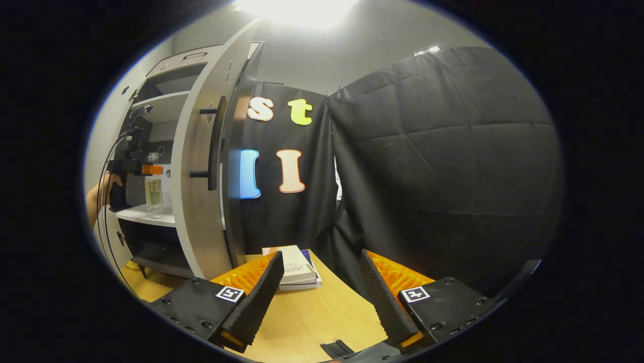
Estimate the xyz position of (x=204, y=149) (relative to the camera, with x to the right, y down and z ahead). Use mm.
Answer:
(-195, -66, 205)

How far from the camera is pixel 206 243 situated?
7.69 inches

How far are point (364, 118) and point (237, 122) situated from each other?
69.2 centimetres

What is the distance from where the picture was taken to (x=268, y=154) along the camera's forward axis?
887 mm

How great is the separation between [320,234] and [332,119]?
3.052ft

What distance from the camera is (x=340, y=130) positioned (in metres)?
1.03

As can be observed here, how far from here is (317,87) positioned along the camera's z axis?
123.8cm

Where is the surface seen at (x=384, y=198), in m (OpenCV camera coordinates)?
(0.315, 0.078, 0.765)

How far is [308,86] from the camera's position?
1204 mm

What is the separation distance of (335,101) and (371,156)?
2.095 ft

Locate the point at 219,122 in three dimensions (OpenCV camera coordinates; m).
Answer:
(-0.142, -0.097, 0.172)

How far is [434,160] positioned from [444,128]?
162mm

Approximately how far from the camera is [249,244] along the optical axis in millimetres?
801

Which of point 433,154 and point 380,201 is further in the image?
point 380,201

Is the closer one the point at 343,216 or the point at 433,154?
the point at 433,154

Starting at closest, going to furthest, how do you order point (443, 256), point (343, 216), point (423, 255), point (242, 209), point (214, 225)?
point (214, 225)
point (443, 256)
point (423, 255)
point (242, 209)
point (343, 216)

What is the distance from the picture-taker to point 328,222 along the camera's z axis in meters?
1.06

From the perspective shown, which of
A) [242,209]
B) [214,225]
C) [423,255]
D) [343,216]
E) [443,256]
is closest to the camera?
[214,225]

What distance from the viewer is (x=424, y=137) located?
1.831 feet

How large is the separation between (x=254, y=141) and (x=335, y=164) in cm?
55.8

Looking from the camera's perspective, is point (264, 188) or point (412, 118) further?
point (264, 188)

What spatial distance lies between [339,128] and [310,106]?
1.027ft

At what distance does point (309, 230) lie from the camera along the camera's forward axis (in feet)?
3.29
